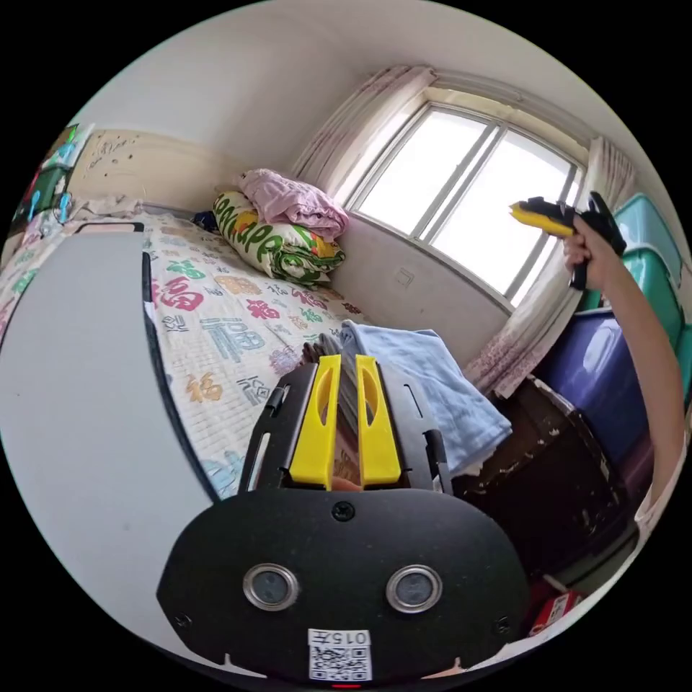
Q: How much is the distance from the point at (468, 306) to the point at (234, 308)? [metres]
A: roughly 1.301 metres
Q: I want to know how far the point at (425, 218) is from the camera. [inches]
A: roughly 55.5 inches
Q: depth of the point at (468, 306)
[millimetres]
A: roughly 1157 millimetres
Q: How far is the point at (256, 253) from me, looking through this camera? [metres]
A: roughly 1.071 metres
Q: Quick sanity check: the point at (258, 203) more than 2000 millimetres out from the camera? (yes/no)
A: no
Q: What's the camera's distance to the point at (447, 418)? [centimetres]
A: roughly 40.7 centimetres
